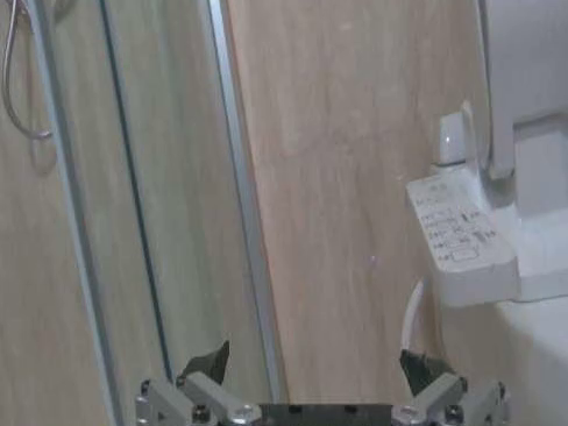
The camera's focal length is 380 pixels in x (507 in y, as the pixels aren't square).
Q: Distance of pixel (111, 42) from the lens? Answer in mm.
A: 467 mm
Q: How far from the camera would you say pixel (378, 144) is? Answer in mm.
A: 745 mm
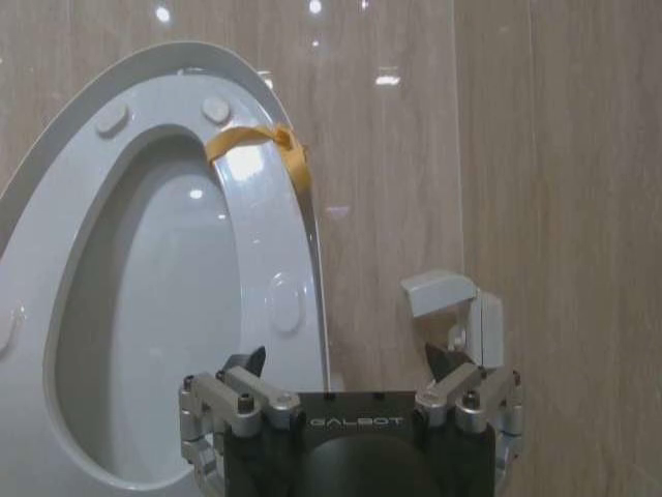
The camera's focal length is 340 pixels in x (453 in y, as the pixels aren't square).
Q: Distance of pixel (23, 401) from the lens? Answer in mm.
A: 319 mm
Q: How far from the camera would you say pixel (21, 247) is? Answer in mm.
A: 371 mm
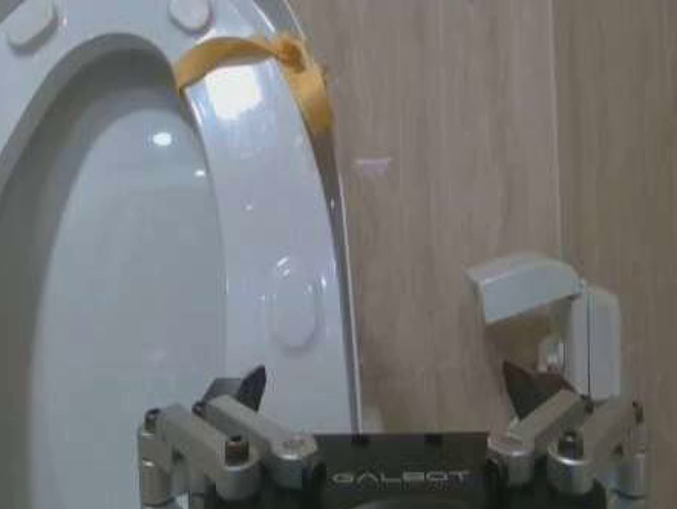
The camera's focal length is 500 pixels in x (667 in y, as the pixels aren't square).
Q: Distance of pixel (212, 55) from the lens? Answer in mm.
A: 382 mm
Q: How far from the camera would you say pixel (492, 152) is? Answer in mm.
A: 627 mm
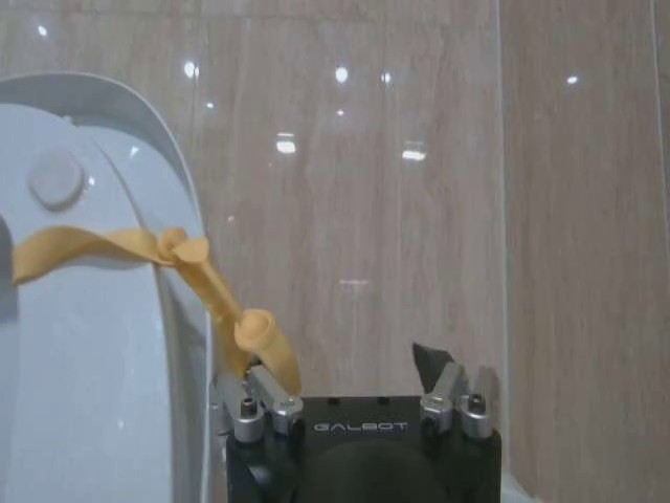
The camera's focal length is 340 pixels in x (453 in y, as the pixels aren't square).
Q: Distance of pixel (336, 246) from the lens? Answer in mm.
A: 463 mm
Q: How far from the camera would you say pixel (124, 81) is? Answer in mm.
A: 528 mm
